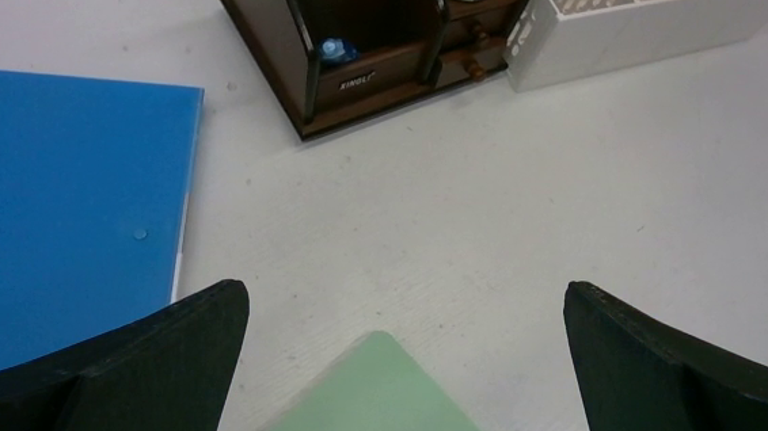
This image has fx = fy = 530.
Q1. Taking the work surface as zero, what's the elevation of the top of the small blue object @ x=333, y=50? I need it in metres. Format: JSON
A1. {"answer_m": 0.087}

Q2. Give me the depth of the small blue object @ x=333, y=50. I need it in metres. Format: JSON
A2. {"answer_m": 0.332}

